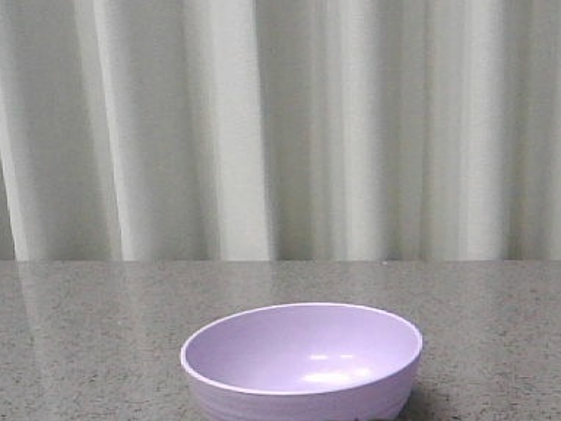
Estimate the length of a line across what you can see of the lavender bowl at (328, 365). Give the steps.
Real size ≈ 12.5 cm
Edges: (201, 408), (420, 335)
Size in the image = √((420 - 201)² + (408 - 335)²) = 231 px
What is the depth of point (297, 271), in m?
0.752
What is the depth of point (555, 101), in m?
0.748
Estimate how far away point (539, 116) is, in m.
0.757
